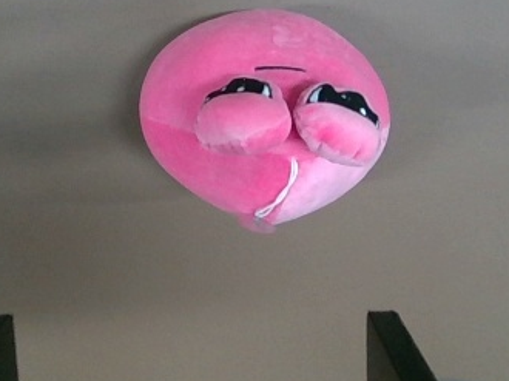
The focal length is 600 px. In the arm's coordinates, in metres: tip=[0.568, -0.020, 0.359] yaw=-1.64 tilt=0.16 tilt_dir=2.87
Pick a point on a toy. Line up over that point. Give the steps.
Toy: at (266, 111)
Where the gripper would land: (217, 128)
Offset right in the image ≈ 0.026 m
Offset up in the image ≈ 0.010 m
Image right, in the arm's axes = (cos(yaw), sin(yaw)) = (cos(-1.64), sin(-1.64)) = (-0.069, -0.998)
Image up, in the arm's axes = (-sin(yaw), cos(yaw)) = (0.998, -0.069)
Move = offset right × image right + offset up × image up = 0.026 × (-0.069, -0.998) + 0.010 × (0.998, -0.069) = (0.008, -0.027) m
Target = tip + move = (0.568, -0.020) + (0.008, -0.027) = (0.576, -0.047) m
Distance to move = √(0.008² + (-0.027)²) = 0.028 m
Lined up to begin with (within 0.02 m)? 0.028 ≥ 0.02, so no
